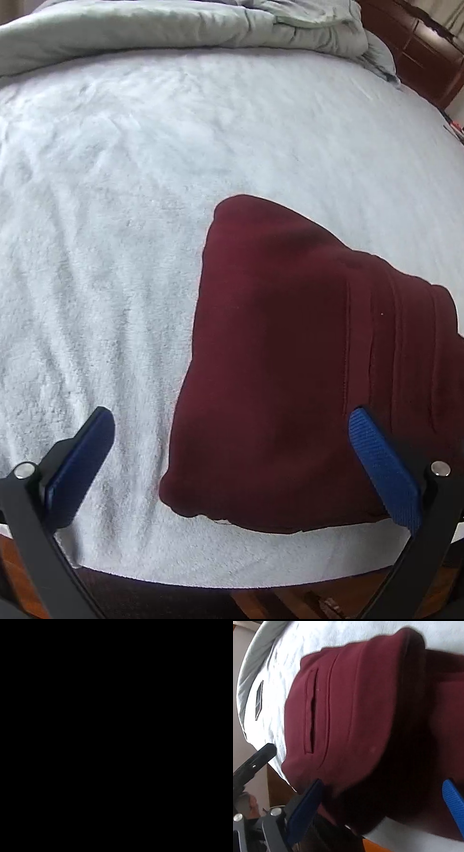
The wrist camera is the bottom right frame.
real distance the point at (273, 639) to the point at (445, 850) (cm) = 88
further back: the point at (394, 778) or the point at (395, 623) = point at (395, 623)
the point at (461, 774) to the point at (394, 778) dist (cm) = 7
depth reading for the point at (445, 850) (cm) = 12
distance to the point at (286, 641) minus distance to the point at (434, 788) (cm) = 36
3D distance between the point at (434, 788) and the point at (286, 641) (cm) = 63
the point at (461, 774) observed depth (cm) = 10
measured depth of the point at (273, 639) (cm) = 56
